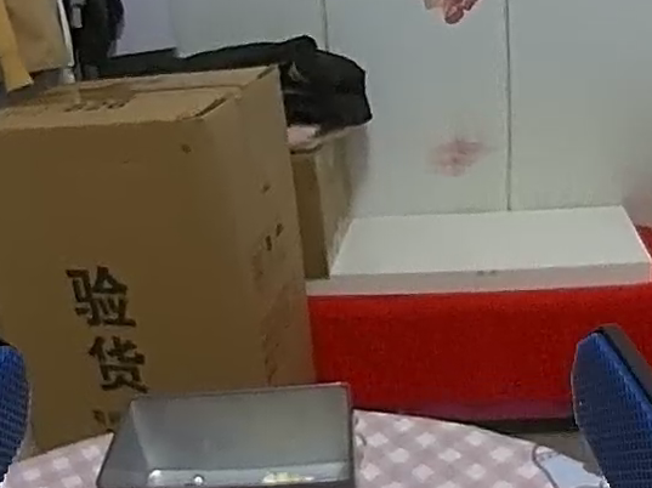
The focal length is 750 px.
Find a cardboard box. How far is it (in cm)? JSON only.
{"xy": [322, 165], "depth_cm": 148.3}
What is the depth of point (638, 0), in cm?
150.1
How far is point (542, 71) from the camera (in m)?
1.598
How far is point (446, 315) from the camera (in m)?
1.394
